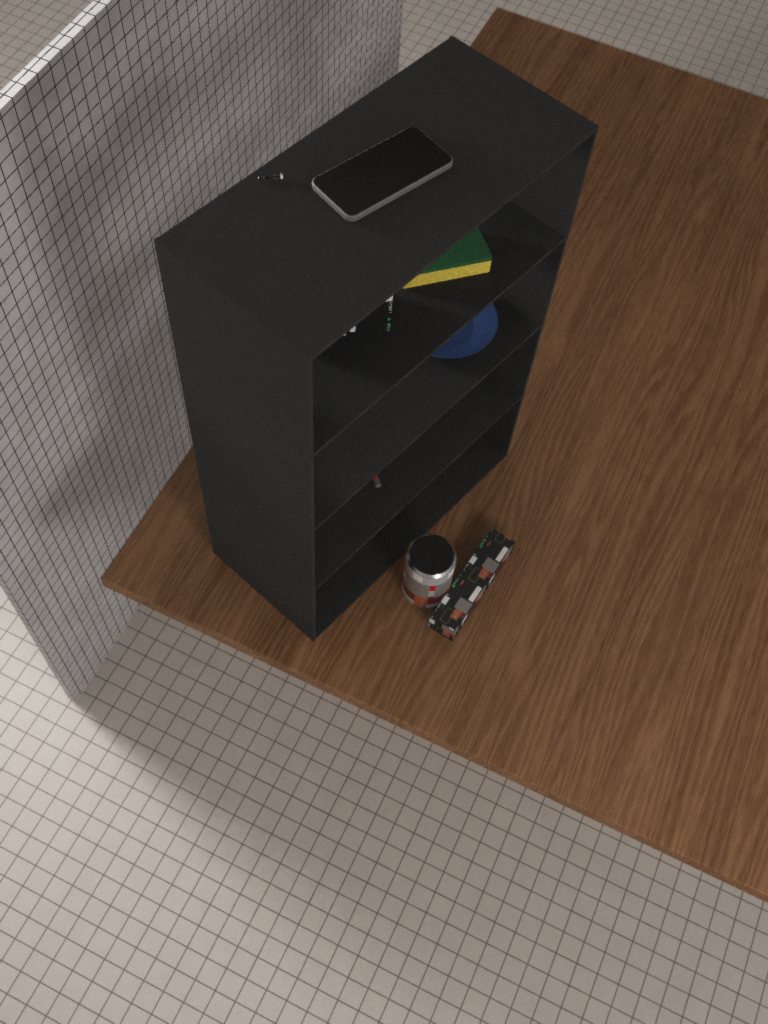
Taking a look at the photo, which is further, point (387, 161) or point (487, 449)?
point (487, 449)

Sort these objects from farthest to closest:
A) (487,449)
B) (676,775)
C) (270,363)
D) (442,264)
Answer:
1. (487,449)
2. (676,775)
3. (442,264)
4. (270,363)

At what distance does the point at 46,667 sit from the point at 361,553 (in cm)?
108.8

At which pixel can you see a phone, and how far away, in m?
(381,173), 1.120 m

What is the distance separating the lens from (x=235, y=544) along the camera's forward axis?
5.075ft

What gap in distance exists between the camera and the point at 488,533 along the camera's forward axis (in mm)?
1655

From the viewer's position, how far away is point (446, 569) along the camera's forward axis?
1540 millimetres

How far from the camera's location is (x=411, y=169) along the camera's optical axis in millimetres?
1125

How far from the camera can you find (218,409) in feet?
4.086

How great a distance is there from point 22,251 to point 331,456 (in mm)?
557

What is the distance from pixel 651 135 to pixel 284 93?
762 millimetres

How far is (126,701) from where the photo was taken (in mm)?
2381

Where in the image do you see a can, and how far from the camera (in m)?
[428, 570], 1.537 m

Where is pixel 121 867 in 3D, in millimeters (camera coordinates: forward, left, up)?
(2202, 548, -742)

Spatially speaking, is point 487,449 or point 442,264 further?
point 487,449

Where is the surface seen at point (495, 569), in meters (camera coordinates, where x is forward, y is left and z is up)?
(1.624, -0.172, -0.089)

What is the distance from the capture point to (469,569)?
5.320ft

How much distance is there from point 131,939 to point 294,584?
1.080m

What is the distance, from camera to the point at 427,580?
1542mm
